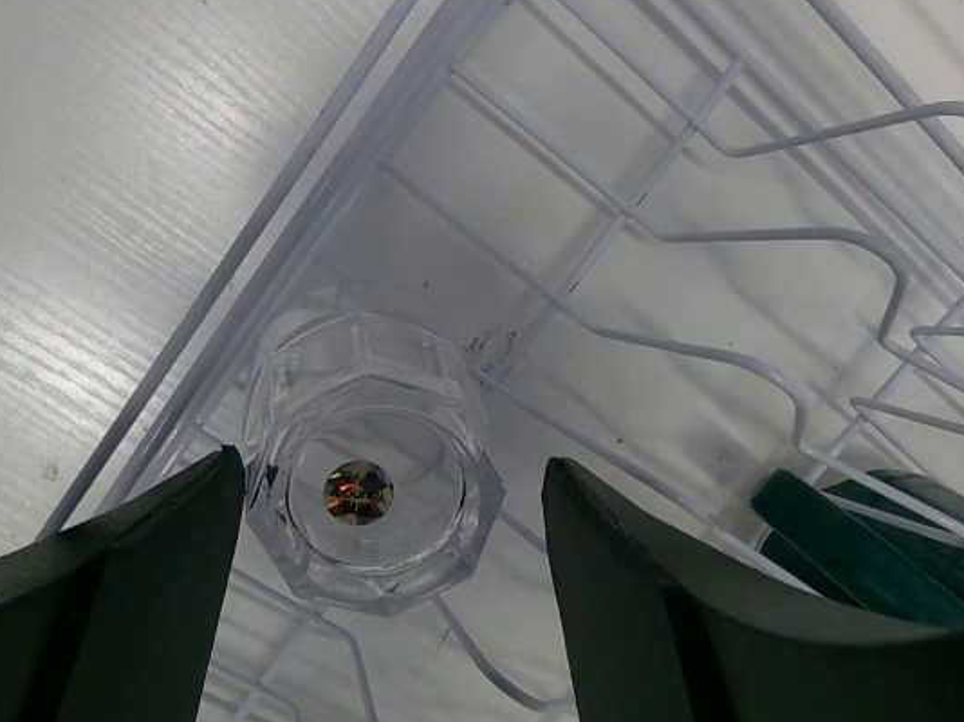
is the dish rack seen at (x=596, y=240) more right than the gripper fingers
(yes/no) Yes
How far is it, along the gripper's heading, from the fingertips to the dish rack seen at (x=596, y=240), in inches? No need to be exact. 4
